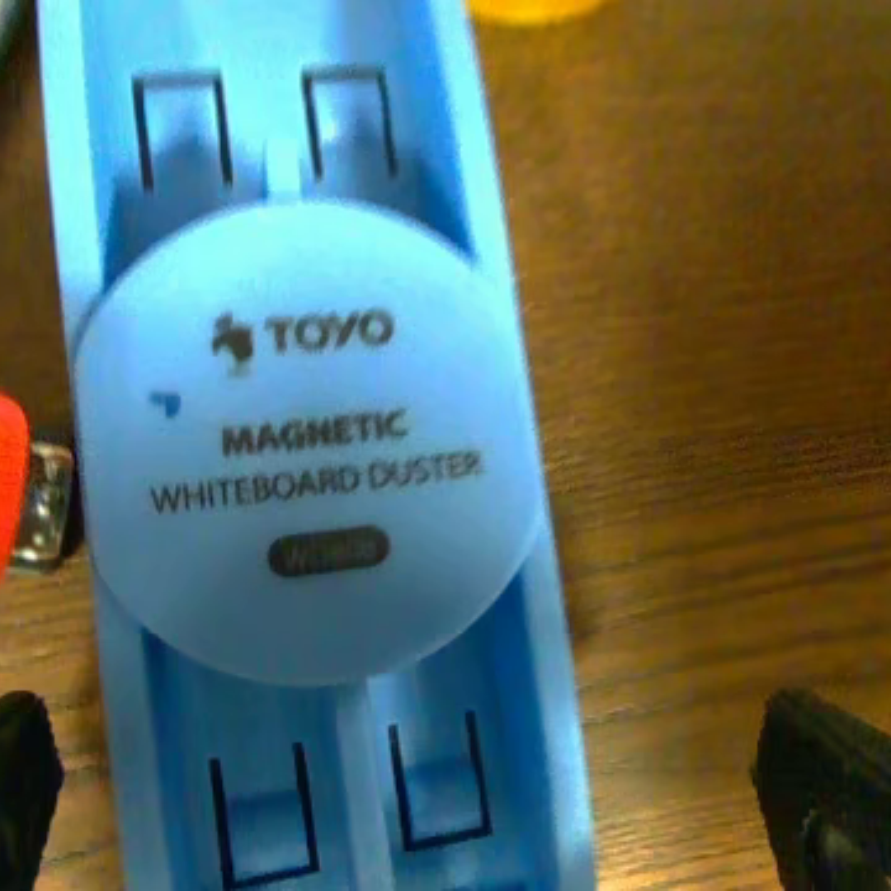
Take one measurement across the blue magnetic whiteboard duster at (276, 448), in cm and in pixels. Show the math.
Real size ≈ 5.0 cm
Opposite edges: (82, 469), (533, 421)
Size in pixels = sqrt((533 - 82)^2 + (469 - 421)^2) = 454 px
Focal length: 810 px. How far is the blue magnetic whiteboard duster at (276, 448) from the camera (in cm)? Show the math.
Distance from the camera = focal length * real size / size in pixels = 810 * 5.0 / 454 = 8.9 cm
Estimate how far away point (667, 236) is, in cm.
12.9
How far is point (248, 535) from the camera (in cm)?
8.6
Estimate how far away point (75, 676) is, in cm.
10.7
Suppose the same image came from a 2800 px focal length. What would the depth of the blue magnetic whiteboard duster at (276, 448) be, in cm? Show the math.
Distance from the camera = focal length * real size / size in pixels = 2800 * 5.0 / 454 = 30.8 cm
